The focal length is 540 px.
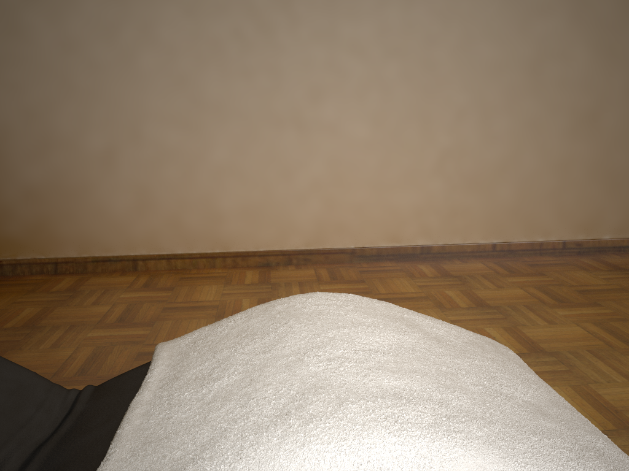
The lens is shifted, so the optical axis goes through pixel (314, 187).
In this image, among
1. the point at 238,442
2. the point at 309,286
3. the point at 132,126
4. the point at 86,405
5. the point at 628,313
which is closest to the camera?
the point at 238,442

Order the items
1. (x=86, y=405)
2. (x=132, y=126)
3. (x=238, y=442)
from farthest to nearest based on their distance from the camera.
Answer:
1. (x=132, y=126)
2. (x=86, y=405)
3. (x=238, y=442)

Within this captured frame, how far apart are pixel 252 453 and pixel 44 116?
118 inches

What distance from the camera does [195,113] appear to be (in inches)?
127

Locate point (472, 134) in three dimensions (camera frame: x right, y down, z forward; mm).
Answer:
(989, -326, 3391)

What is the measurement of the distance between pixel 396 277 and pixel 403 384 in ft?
7.64

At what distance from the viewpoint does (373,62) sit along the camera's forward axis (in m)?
3.28

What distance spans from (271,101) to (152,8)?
0.86m

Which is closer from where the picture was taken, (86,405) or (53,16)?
(86,405)

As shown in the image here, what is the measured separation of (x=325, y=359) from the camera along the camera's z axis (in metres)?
0.84

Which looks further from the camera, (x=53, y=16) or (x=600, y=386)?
(x=53, y=16)

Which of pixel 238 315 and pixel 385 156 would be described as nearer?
pixel 238 315

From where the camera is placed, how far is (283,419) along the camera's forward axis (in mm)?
697

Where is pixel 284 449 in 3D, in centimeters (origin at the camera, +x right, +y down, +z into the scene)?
(-4, 31, 64)

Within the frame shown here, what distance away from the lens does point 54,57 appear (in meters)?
3.11

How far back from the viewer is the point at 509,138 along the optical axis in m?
3.41

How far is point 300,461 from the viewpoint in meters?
0.63

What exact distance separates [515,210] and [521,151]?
38 centimetres

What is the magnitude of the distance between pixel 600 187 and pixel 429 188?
1134 mm

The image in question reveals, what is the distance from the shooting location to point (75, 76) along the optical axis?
3.14 m

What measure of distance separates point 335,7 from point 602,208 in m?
2.15

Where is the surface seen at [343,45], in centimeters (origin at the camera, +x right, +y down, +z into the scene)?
(17, -85, 325)

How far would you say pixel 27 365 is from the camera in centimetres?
201
